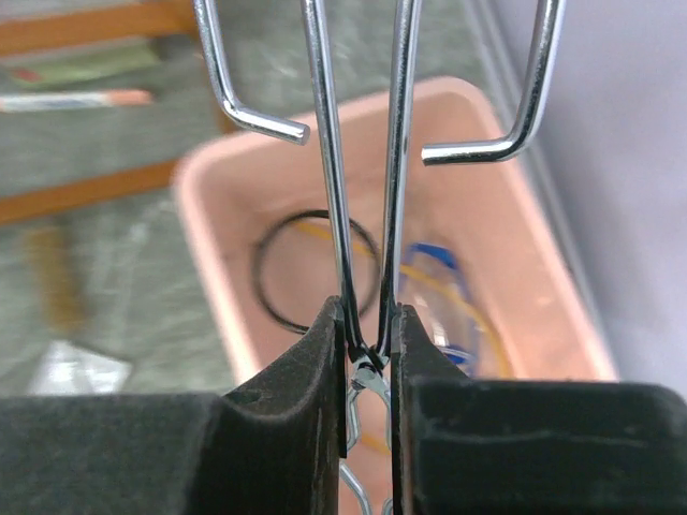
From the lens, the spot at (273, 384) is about 8.5 cm away.
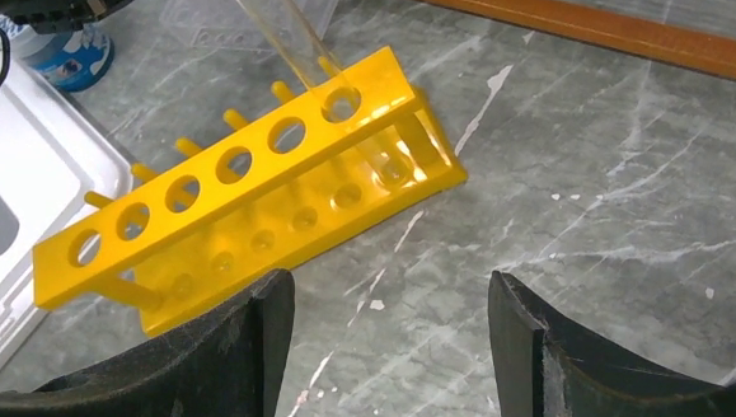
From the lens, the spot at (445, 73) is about 37.3 cm away.
